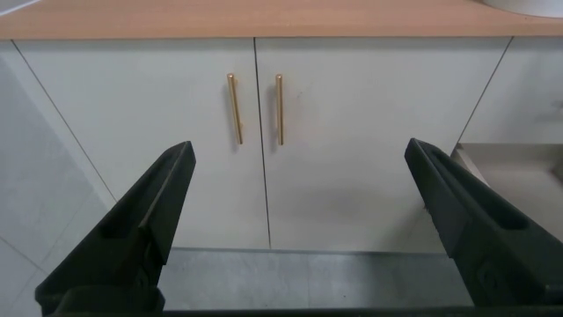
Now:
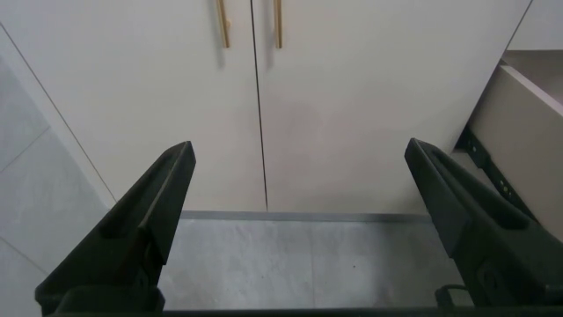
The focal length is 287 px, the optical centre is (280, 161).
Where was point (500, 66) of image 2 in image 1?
[456, 149]
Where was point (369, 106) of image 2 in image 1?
[353, 177]
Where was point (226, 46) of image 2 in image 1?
[240, 141]
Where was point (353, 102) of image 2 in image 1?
[340, 174]
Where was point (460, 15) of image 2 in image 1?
[422, 120]
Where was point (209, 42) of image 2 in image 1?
[226, 135]
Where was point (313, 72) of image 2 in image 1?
[308, 155]
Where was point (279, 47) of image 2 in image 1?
[281, 143]
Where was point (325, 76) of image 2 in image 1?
[318, 157]
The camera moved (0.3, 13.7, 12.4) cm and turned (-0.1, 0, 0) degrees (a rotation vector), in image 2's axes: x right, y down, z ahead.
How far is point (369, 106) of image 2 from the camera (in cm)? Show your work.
In image 1: (353, 177)
Lens distortion: small
Corrected for the turn = (353, 177) rotated by (0.1, 0, 0) degrees = (353, 176)
Disparity in y = 176 - 106 = 70 px
Pixels from centre = 176 - 161 = 15 px
Depth = (focal length × move down - pixels from centre × move ahead) / disparity = (287 × 13.7 - 15 × 12.4) / 70 = (3931.9 - 186) / 70 = 3745.9 / 70 = 53.5 cm
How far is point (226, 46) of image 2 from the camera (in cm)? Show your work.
In image 1: (240, 141)
Lens distortion: small
Corrected for the turn = (240, 141) rotated by (0.1, 0, 0) degrees = (240, 140)
Disparity in y = 140 - 46 = 94 px
Pixels from centre = 140 - 161 = -21 px
Depth = (focal length × move down - pixels from centre × move ahead) / disparity = (287 × 13.7 - (-21) × 12.4) / 94 = (3931.9 - (-260.4)) / 94 = 4192.3 / 94 = 44.6 cm
